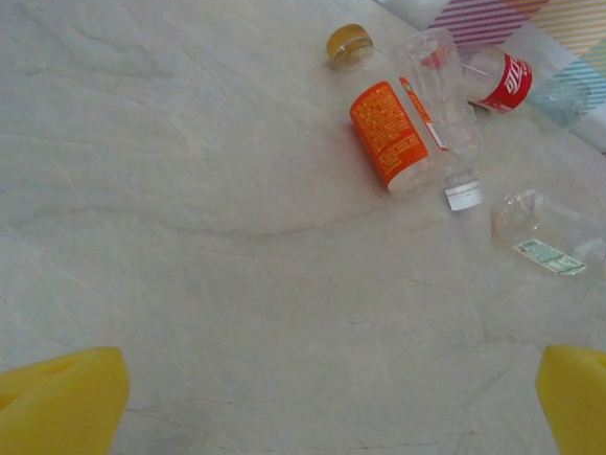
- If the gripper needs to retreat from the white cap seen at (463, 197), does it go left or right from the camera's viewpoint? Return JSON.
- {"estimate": "left"}
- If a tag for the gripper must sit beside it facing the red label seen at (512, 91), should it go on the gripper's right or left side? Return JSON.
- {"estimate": "right"}
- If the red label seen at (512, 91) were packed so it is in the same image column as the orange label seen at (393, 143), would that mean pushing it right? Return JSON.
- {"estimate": "no"}
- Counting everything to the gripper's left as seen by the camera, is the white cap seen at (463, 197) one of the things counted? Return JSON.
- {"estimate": "no"}
